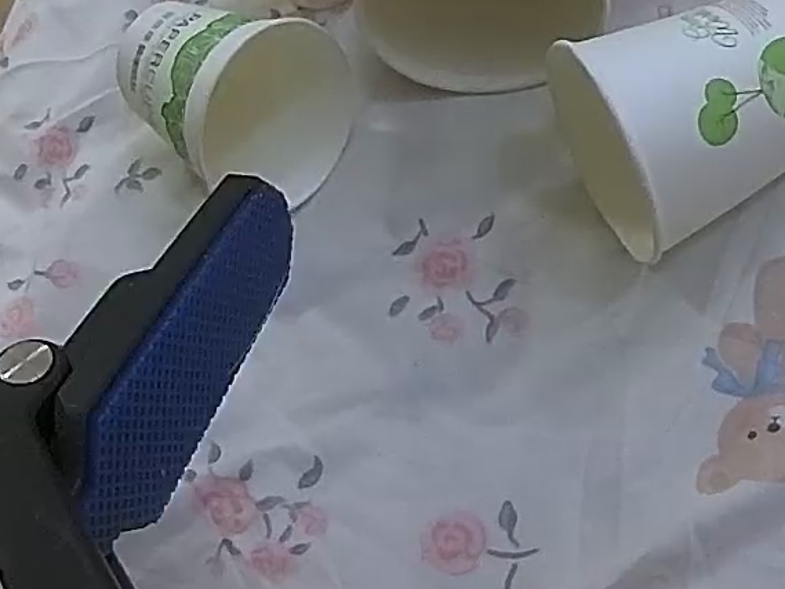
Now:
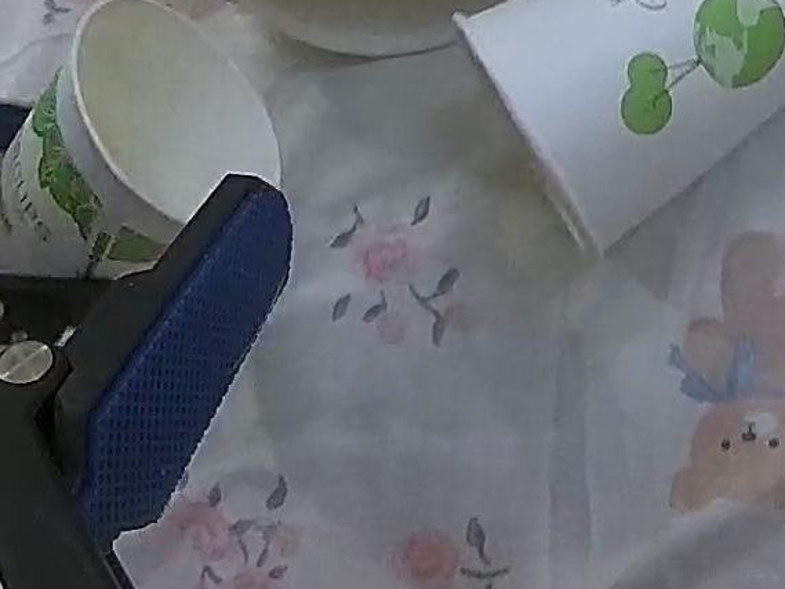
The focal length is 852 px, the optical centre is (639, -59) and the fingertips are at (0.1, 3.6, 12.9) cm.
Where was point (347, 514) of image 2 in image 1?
[379, 496]
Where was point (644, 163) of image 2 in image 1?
[710, 171]
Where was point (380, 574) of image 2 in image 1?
[404, 554]
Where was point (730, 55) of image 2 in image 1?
out of view
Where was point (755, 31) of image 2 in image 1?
out of view
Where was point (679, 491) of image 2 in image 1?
[706, 476]
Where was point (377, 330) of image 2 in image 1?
[430, 329]
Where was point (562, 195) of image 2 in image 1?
[630, 204]
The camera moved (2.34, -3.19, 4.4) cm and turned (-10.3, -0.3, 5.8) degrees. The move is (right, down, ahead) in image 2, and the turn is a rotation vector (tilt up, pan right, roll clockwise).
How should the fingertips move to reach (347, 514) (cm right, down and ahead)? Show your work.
Same point in image 1: (379, 496)
Lens distortion: too large to triangulate
Depth ≈ 20.0 cm
Right of the camera ≈ -8.7 cm
Down from the camera ≈ 17.1 cm
Offset = (right, down, depth) - fingertips = (-8.7, 17.1, 20.0) - (0.1, 3.6, 12.9) = (-8.8, 13.5, 7.1) cm
Is that point where the fingertips would close? no
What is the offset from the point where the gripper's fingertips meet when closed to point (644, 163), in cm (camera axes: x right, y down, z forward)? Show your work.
Same point in image 1: (710, 171)
Lens distortion: small
Corrected for the turn = (710, 171) rotated by (10.3, 0.3, -5.8) degrees = (727, 5)
Disparity in y = 5 - 163 = -158 px
Pixels from centre = 5 - (-59) = 64 px
Depth = (focal length * move down - pixels from centre * move ahead) / disparity = (852 * (-3.19) - 64 * 4.4) / (-158) = (-2717.88 - 281.6) / (-158) = -2999.48 / (-158) = 19.0 cm
Right of the camera = (x - centre x) * depth / focal length = (644 - 639) * 19.0 / 852 = 0.1 cm
Down from the camera = (y - centre y) * depth / focal length = (163 - (-59)) * 19.0 / 852 = 5.0 cm
Offset = (right, down, depth) - fingertips = (0.1, 5.0, 19.0) - (0.1, 3.6, 12.9) = (0.0, 1.4, 6.1) cm
Is that point where the fingertips would close? no
